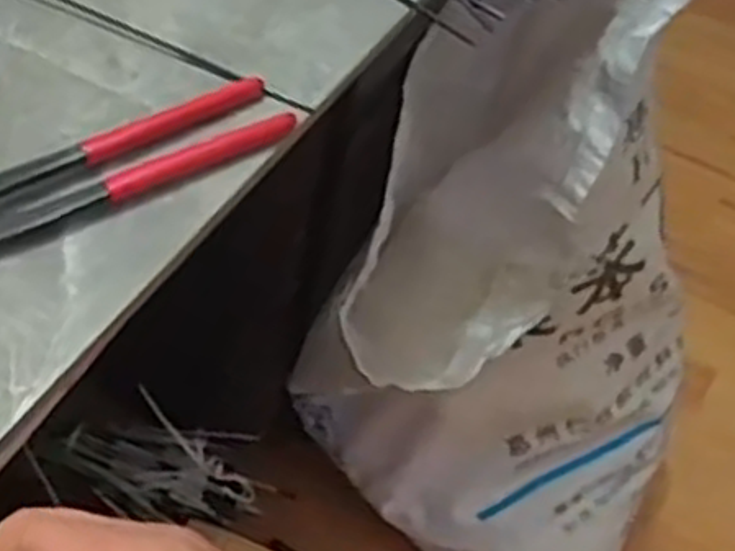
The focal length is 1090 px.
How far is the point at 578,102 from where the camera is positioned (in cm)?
76.0

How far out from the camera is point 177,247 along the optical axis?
472 millimetres

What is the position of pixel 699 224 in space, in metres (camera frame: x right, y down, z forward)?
(0.504, -0.078, 1.742)

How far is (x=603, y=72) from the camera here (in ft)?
2.489

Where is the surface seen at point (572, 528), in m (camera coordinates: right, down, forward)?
(0.216, 0.272, 1.202)

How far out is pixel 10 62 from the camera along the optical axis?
0.520 metres

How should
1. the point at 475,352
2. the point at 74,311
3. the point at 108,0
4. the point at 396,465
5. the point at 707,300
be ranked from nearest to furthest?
the point at 74,311 → the point at 108,0 → the point at 475,352 → the point at 396,465 → the point at 707,300

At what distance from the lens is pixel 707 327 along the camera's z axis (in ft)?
5.144

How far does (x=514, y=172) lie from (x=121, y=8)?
1.253 feet

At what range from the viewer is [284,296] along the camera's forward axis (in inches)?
37.36

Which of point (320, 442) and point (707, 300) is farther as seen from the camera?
point (707, 300)

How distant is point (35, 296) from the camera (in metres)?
0.439

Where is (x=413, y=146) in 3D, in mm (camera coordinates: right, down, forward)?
(36, -106, 896)

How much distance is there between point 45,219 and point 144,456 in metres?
0.769

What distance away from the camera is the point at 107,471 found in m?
1.197

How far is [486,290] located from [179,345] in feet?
0.953

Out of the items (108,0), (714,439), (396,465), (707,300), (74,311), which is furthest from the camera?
(707,300)

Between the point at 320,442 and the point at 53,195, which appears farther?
the point at 320,442

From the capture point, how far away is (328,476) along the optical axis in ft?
3.993

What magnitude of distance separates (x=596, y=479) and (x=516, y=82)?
21.23 inches

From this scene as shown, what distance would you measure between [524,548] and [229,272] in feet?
1.610

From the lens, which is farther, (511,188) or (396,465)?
(396,465)

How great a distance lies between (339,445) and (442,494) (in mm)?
118
